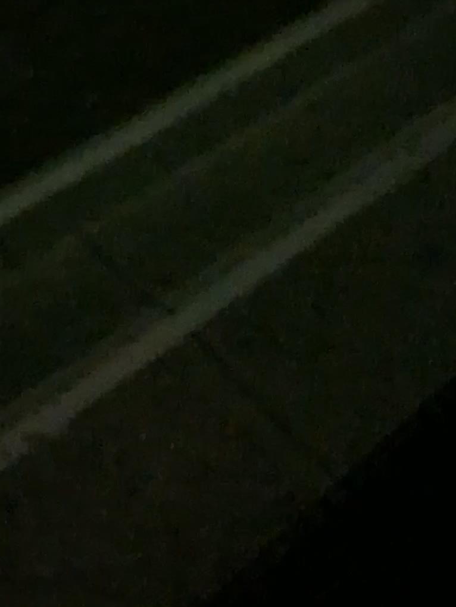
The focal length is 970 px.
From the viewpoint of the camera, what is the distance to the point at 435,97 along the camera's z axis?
2.05m

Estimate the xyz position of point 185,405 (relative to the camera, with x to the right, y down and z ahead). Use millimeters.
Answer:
(-64, 153, 1494)

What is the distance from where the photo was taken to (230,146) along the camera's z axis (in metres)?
2.11

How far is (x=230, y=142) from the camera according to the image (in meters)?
2.12

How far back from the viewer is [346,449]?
1444 mm

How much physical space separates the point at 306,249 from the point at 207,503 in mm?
486

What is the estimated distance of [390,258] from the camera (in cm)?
165

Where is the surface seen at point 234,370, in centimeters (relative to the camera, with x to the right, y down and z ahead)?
(1, 10, 153)

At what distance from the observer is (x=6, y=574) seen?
4.42 ft

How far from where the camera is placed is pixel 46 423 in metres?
1.48

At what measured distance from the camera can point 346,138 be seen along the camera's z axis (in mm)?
2004

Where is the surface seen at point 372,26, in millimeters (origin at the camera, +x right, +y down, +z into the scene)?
(374, -712, 2426)

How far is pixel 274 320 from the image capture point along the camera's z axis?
1.58 meters
